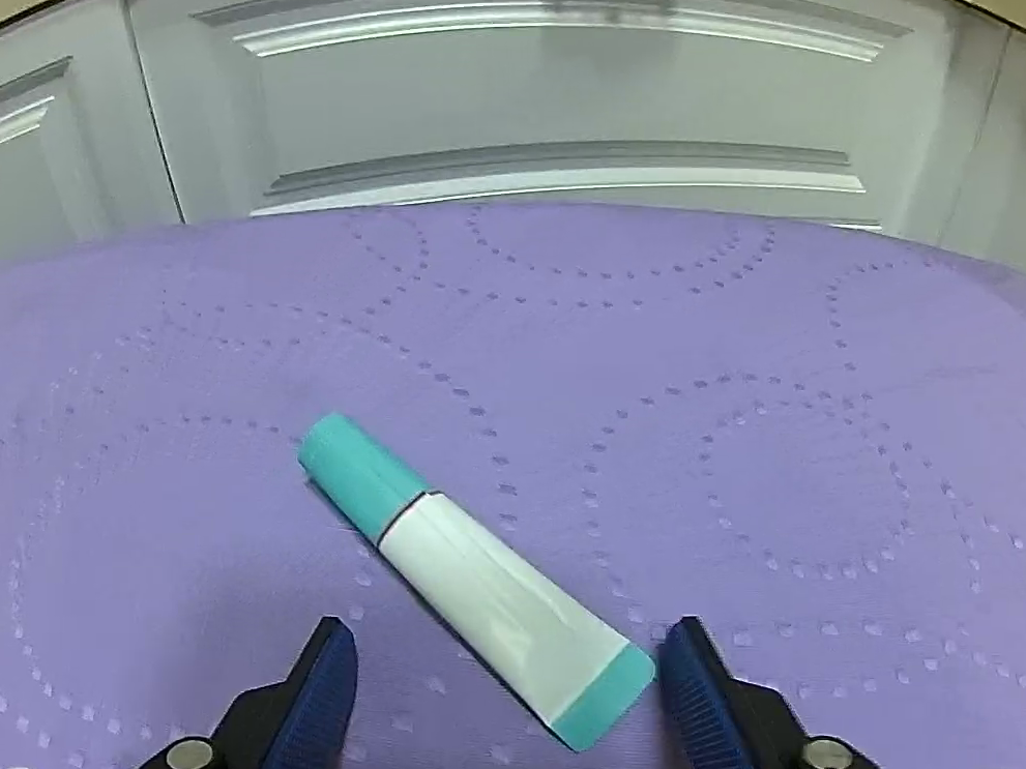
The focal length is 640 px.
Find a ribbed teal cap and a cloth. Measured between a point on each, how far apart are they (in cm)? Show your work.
Ribbed teal cap: at (368, 483), depth ≈ 13.4 cm
Cloth: at (18, 521), depth ≈ 13.9 cm
Gap across the image ≈ 10.9 cm
Depth gap = 13.9 − 13.4 = 0.5 cm
Total distance = √(gap across the image² + depth gap²) = √(10.9² + 0.5²) = 10.9 cm
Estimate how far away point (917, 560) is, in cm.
13.4
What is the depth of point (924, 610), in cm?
12.6
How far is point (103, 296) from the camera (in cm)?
20.4
